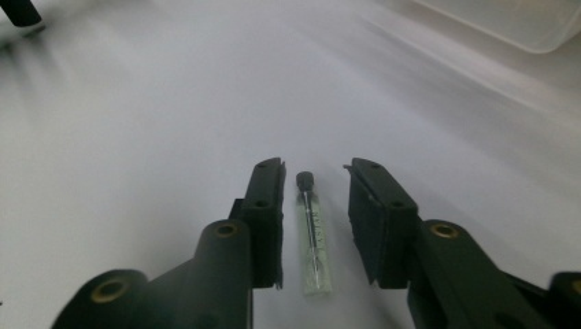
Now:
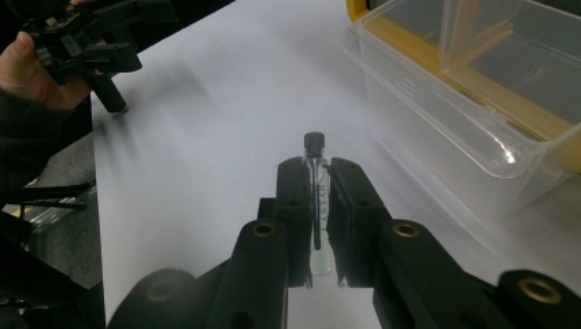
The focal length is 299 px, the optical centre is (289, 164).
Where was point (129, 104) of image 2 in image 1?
[47, 20]
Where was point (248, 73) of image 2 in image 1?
out of view
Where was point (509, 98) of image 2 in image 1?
out of view
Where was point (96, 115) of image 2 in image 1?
[3, 37]
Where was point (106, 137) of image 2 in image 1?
[14, 58]
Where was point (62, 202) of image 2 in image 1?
out of view
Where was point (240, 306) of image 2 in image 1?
on the gripper
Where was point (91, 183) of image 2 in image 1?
hidden
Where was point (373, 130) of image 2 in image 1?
[367, 14]
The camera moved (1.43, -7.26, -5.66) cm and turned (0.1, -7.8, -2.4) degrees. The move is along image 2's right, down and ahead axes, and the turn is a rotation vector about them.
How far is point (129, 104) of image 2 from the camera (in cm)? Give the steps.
In image 1: (47, 20)
Lens distortion: small
With the camera's turn undone = (47, 20) rotated by (-0.1, 7.8, 2.4) degrees = (114, 25)
Disparity in y = 25 - 104 = -79 px
Pixels from centre = 25 - 164 = -139 px
Depth = (focal length · move down - pixels from centre · move ahead) / disparity = (299 · (-7.26) - (-139) · (-5.66)) / (-79) = (-2170.74 - 786.74) / (-79) = -2957.48 / (-79) = 37.4 cm
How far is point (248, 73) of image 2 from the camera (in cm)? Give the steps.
In image 1: out of view, so can't triangulate
Depth by eye ≈ 34.9 cm
